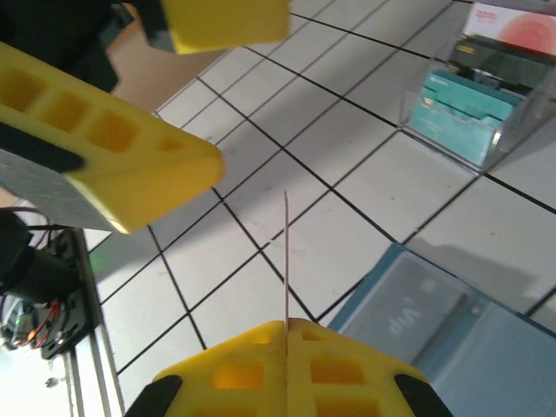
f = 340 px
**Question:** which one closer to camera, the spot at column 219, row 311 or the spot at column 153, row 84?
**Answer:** The spot at column 219, row 311.

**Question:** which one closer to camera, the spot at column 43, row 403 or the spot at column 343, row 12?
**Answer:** The spot at column 43, row 403.

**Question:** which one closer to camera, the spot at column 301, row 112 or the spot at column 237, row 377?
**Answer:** The spot at column 237, row 377.

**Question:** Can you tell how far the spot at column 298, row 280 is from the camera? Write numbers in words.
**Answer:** Thirty-three centimetres.

